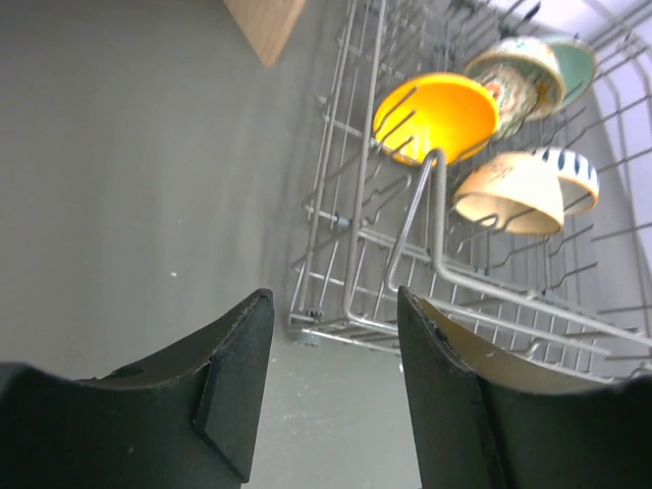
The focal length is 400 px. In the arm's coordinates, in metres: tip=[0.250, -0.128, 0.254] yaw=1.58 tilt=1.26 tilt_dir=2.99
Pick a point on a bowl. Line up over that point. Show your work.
Bowl: at (510, 194)
Spot straight below the gripper: (215, 350)
Offset right in the picture ≈ 0.235 m
Offset up in the picture ≈ 0.143 m
Picture right, in the arm's axes = (cos(yaw), sin(yaw)) = (cos(1.58), sin(1.58)) = (-0.009, 1.000)
Picture up, in the arm's axes = (-sin(yaw), cos(yaw)) = (-1.000, -0.009)
Move = offset right × picture right + offset up × picture up = 0.235 × (-0.009, 1.000) + 0.143 × (-1.000, -0.009) = (-0.145, 0.234) m
Target = tip + move = (0.250, -0.128) + (-0.145, 0.234) = (0.105, 0.106) m
Distance to move = √((-0.145)² + 0.234²) = 0.275 m
Already lined up (within 0.02 m)? 0.275 ≥ 0.02, so no
